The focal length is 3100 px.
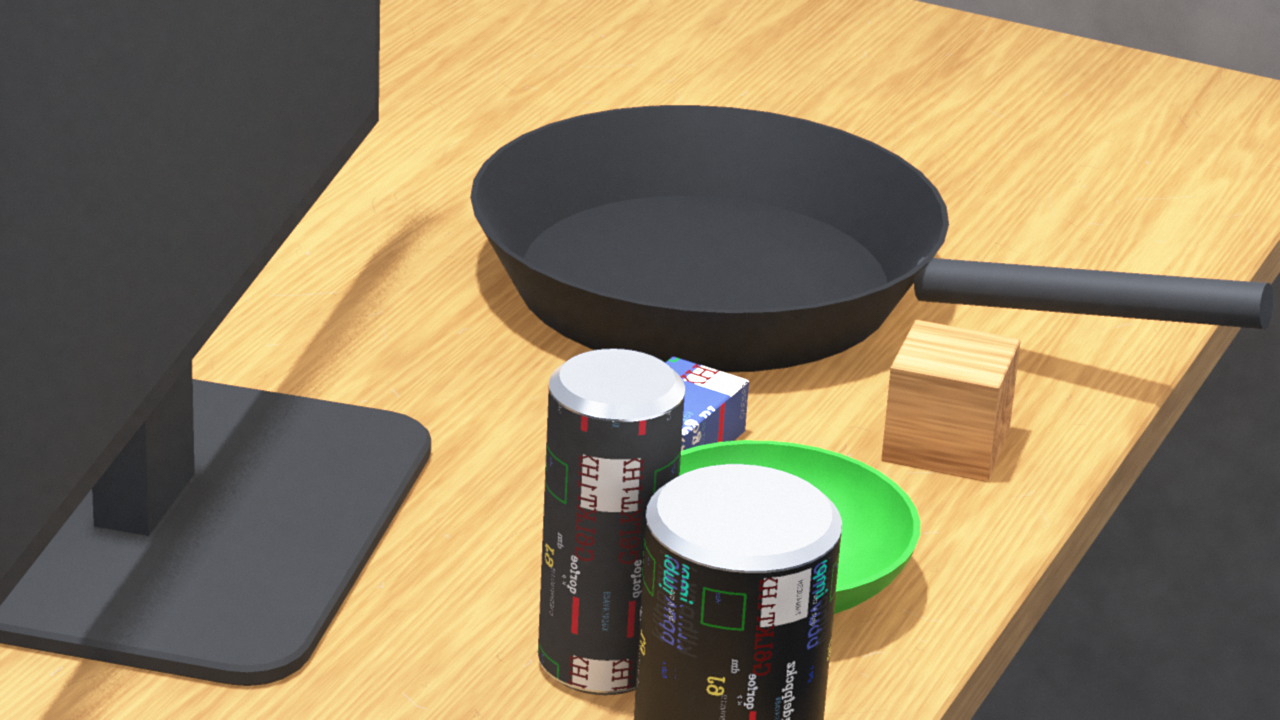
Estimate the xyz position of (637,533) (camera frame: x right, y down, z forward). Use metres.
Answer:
(-0.001, 0.068, 1.209)

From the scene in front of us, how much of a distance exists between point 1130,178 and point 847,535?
443mm

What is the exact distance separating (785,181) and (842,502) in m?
0.329

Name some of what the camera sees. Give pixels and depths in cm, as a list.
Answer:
- can (602,510): 120.2 cm

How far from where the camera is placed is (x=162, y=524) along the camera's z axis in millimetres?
1326

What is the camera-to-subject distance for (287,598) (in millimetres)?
1280

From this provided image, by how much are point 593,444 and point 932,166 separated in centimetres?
57.1

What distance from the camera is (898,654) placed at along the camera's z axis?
1284mm

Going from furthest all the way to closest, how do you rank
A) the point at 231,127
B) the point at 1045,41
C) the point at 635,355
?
the point at 1045,41 → the point at 231,127 → the point at 635,355

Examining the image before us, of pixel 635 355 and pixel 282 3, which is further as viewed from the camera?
pixel 282 3

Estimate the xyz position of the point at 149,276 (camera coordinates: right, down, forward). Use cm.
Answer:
(-19.6, -3.3, 123.9)

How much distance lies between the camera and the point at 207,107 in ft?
4.186

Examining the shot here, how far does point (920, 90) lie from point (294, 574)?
64.4cm

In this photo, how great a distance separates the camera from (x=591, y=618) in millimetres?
1226

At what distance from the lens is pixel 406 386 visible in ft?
4.802

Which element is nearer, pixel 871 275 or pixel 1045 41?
pixel 871 275

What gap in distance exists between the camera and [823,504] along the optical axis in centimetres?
117.3

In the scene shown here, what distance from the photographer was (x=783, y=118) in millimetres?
1650
